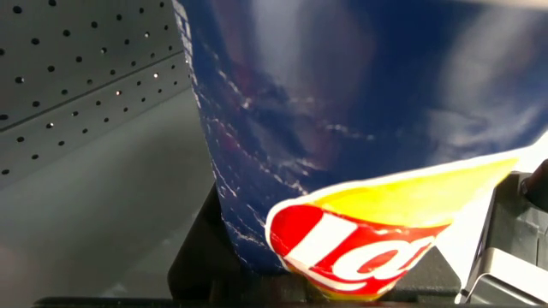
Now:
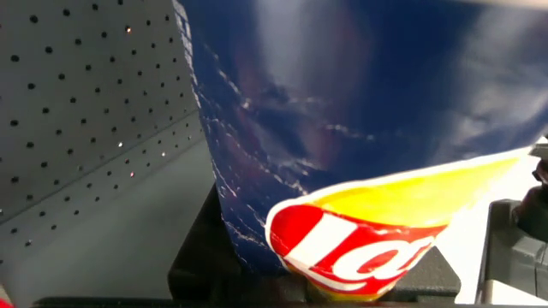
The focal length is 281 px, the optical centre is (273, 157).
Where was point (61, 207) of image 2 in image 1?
[42, 135]
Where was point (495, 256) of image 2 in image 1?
[498, 225]
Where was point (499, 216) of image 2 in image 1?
[506, 187]
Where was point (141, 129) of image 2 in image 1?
[135, 56]
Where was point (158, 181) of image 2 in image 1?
[153, 120]
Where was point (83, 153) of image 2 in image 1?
[67, 74]
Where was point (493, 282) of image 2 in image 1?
[494, 250]
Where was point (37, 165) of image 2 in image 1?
[10, 80]
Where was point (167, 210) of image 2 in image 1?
[162, 150]
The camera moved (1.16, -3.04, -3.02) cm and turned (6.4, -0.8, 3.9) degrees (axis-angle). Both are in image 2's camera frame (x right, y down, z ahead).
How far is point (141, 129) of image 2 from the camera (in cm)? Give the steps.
Same point in image 1: (135, 56)
Lens distortion: small
Without the rotation = (135, 56) rotated by (-6.4, 0.8, -3.9) degrees = (139, 100)
Disparity in y = 100 - 129 = -29 px
Pixels from centre = 100 - 157 = -57 px
Depth = (focal length · move down - pixels from centre · move ahead) / disparity = (281 · (-3.04) - (-57) · (-3.02)) / (-29) = (-854.24 - 172.14) / (-29) = -1026.38 / (-29) = 35.4 cm
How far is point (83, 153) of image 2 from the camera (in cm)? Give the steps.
Same point in image 1: (67, 74)
Lens distortion: small
Without the rotation = (67, 74) rotated by (-6.4, 0.8, -3.9) degrees = (74, 121)
Disparity in y = 121 - 153 = -32 px
Pixels from centre = 121 - 157 = -36 px
Depth = (focal length · move down - pixels from centre · move ahead) / disparity = (281 · (-3.04) - (-36) · (-3.02)) / (-32) = (-854.24 - 108.72) / (-32) = -962.96 / (-32) = 30.1 cm
